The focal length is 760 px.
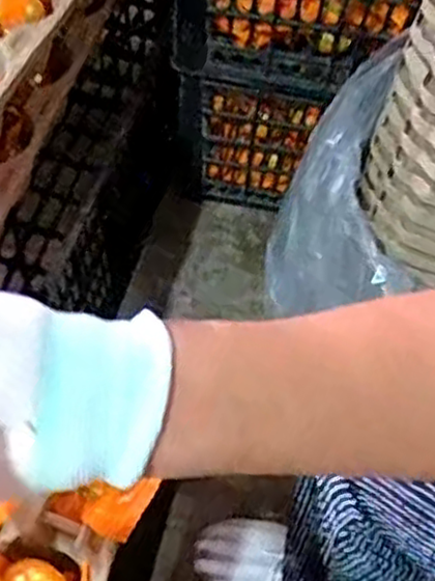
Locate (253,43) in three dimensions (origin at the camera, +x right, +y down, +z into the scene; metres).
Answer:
(0.037, -0.254, 0.775)

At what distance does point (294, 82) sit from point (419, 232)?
280 millimetres

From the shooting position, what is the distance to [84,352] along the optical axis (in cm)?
28.3

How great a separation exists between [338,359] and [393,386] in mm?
27

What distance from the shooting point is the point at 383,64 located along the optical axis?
676mm

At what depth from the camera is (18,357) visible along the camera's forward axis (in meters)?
0.273

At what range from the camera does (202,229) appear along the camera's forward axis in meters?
1.010

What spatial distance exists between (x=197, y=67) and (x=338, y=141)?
22.7 centimetres

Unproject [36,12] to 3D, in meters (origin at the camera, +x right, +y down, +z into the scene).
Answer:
(-0.147, -0.225, 0.614)

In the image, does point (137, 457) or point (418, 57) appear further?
point (418, 57)

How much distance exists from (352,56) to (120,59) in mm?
305

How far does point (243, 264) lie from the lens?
3.226 feet

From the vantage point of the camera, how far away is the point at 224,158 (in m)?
0.961

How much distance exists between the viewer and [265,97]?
847 mm

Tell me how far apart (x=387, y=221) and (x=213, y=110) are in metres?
0.323

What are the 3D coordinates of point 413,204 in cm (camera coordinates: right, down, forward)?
(15.8, -6.9, 60.8)

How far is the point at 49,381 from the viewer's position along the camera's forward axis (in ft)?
0.905

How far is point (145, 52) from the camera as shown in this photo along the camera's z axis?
3.026ft

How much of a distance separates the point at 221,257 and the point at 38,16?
0.443 meters
